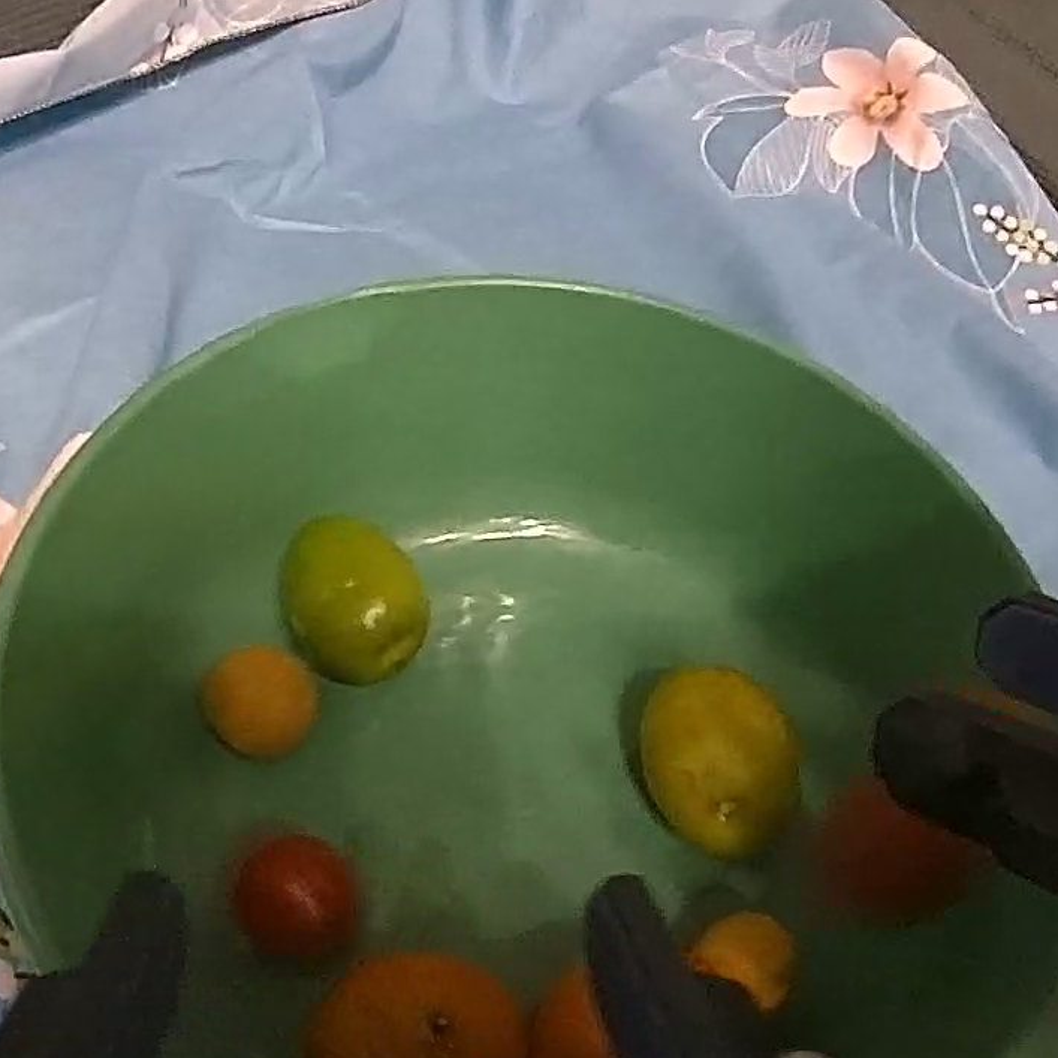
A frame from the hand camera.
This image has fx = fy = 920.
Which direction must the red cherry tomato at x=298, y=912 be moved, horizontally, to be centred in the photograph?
right
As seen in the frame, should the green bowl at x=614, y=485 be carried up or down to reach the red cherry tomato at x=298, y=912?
down
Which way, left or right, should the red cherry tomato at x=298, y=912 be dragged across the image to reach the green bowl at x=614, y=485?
right
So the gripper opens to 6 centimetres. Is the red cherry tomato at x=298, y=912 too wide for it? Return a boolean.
false
